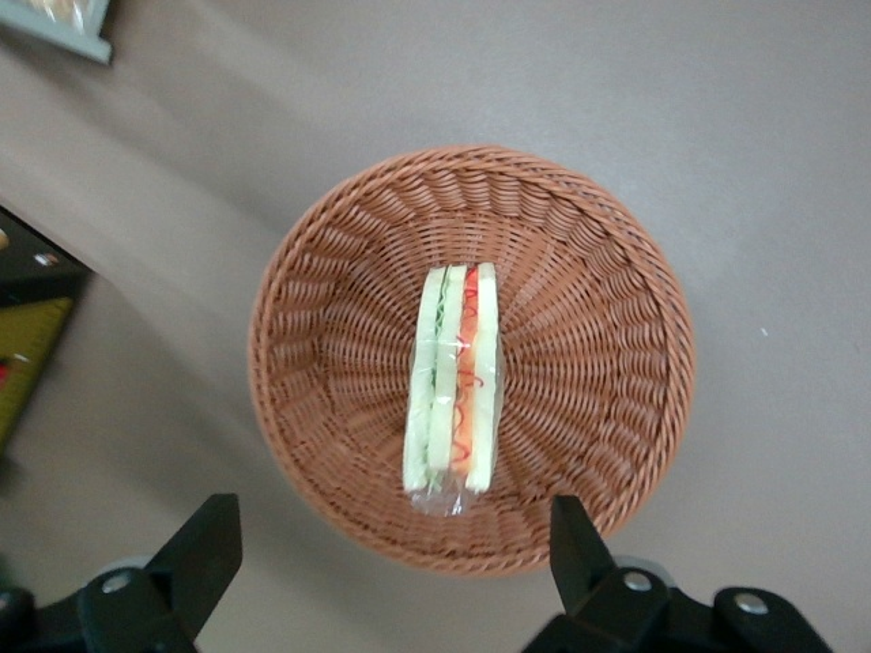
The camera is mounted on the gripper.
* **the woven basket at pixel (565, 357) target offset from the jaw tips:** Right 102 mm, up 1 mm and forward 210 mm
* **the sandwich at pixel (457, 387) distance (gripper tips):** 146 mm
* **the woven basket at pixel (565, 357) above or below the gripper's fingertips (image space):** Above
